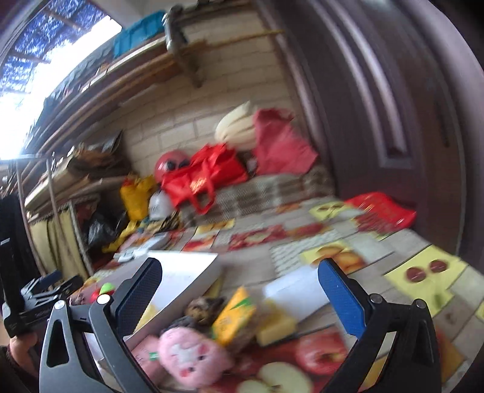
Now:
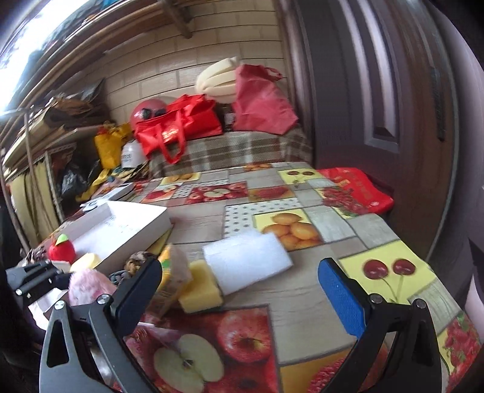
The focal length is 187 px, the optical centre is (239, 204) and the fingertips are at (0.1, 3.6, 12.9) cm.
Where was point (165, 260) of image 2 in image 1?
[243, 300]
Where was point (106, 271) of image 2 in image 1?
[166, 319]
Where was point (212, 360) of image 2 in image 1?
[298, 379]
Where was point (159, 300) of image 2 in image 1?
[239, 338]
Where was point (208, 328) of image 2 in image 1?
[286, 354]
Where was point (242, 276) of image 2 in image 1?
[309, 304]
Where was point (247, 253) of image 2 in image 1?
[308, 285]
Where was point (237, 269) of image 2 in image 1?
[305, 299]
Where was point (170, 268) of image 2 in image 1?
[254, 305]
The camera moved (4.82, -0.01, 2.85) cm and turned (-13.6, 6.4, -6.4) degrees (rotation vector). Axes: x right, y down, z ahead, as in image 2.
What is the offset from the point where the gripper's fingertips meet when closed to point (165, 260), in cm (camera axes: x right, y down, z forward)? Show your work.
Match in image 1: (243, 300)
Lens distortion: too large to triangulate
Estimated depth ≈ 16.5 cm
Right of the camera ≈ -7.2 cm
Down from the camera ≈ 5.4 cm
From the fingertips = (right, down, depth) - fingertips = (-7.2, 5.4, 16.5) - (0.1, 3.6, 12.9) = (-7.3, 1.8, 3.6) cm
Would the fingertips close on that exact spot? no
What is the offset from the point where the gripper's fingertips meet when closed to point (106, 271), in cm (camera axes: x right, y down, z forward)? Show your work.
Match in image 1: (166, 319)
Lens distortion: too large to triangulate
Estimated depth ≈ 20.6 cm
Right of the camera ≈ -19.4 cm
Down from the camera ≈ 9.7 cm
From the fingertips = (right, down, depth) - fingertips = (-19.4, 9.7, 20.6) - (0.1, 3.6, 12.9) = (-19.5, 6.1, 7.7) cm
Would the fingertips close on that exact spot? no
